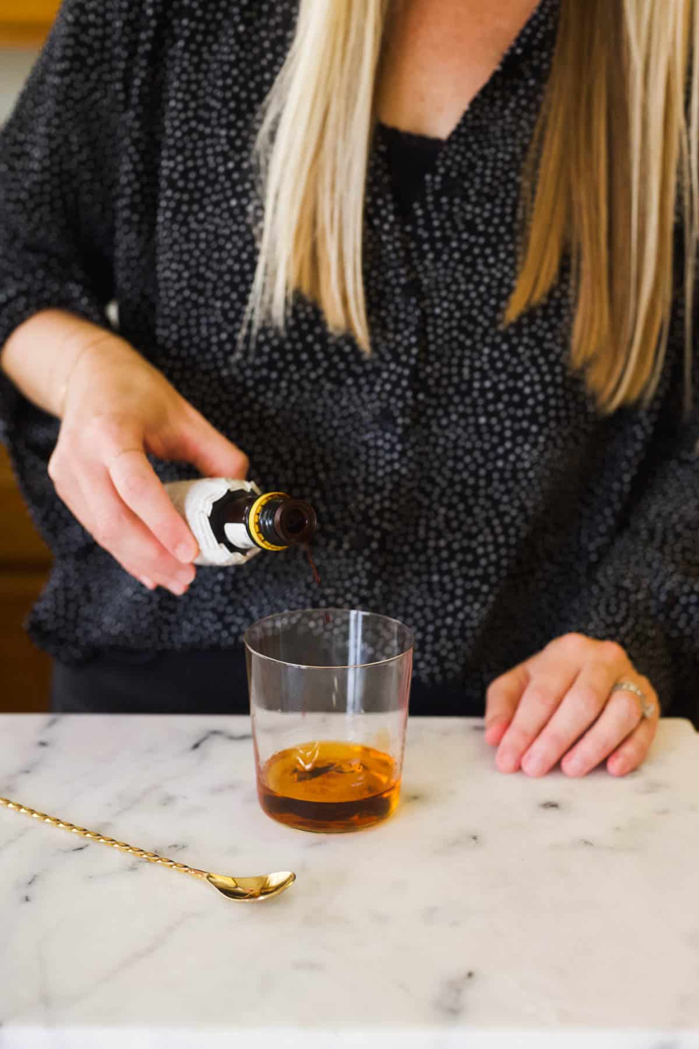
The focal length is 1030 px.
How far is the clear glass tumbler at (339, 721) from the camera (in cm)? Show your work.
Endpoints: (328, 609), (328, 833)
Actual size ≈ 13.6 cm
Size in the image = 833 − 609 = 224 px
Depth = focal length × actual size / size in the image = 1030 × 13.6 / 224 = 62.5 cm
